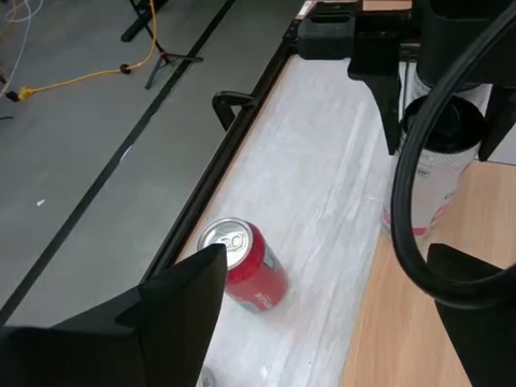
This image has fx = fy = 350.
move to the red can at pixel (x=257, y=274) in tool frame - 0.043m to the left, 0.121m down, 0.181m forward
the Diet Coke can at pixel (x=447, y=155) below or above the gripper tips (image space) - above
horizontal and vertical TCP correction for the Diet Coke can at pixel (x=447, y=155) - 0.091m to the right, 0.004m up
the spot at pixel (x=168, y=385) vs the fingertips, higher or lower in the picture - lower
